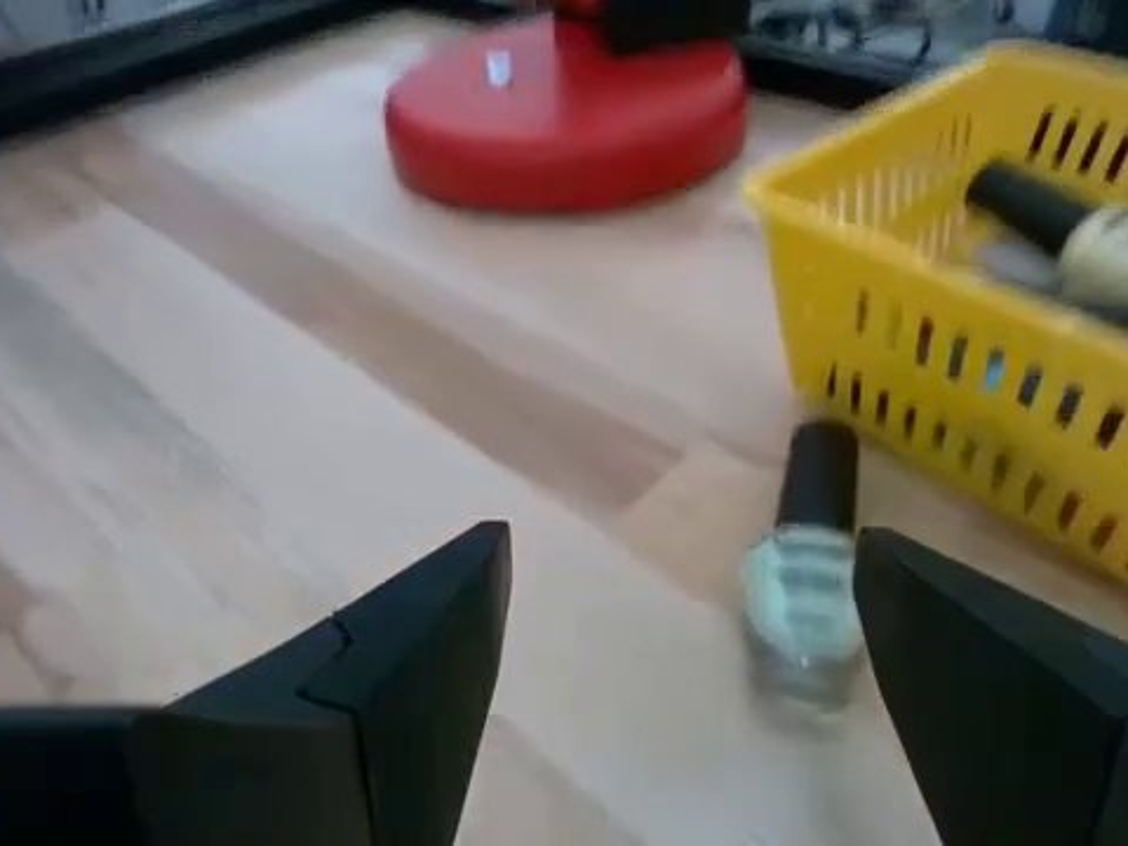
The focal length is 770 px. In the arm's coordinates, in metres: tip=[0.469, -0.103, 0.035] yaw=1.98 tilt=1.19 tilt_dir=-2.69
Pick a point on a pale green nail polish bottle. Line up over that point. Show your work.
Pale green nail polish bottle: at (804, 583)
Where the gripper would land: (695, 719)
Error right in the image ≈ 0.022 m
Error up in the image ≈ 0.018 m
Image right, in the arm's axes = (cos(yaw), sin(yaw)) = (cos(1.98), sin(1.98)) = (-0.398, 0.917)
Image up, in the arm's axes = (-sin(yaw), cos(yaw)) = (-0.917, -0.398)
Move = error right · image right + error up · image up = 0.022 · (-0.398, 0.917) + 0.018 · (-0.917, -0.398) = (-0.025, 0.013) m
Target = tip + move = (0.469, -0.103) + (-0.025, 0.013) = (0.444, -0.090) m
Distance to move = √((-0.025)² + 0.013²) = 0.028 m
Already lined up (within 0.02 m)? 0.028 ≥ 0.02, so no
